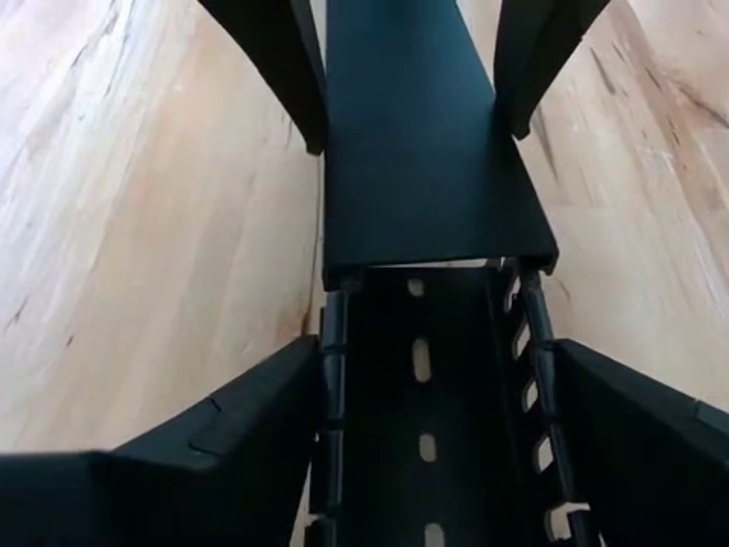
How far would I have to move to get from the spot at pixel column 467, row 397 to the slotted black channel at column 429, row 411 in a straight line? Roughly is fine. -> ~1 centimetre.
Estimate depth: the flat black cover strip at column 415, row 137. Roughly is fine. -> ~12 centimetres.
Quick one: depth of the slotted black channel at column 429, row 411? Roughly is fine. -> ~12 centimetres.
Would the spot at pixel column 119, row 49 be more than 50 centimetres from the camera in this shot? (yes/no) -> No.
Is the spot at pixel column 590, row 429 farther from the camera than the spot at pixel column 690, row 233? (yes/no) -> No.
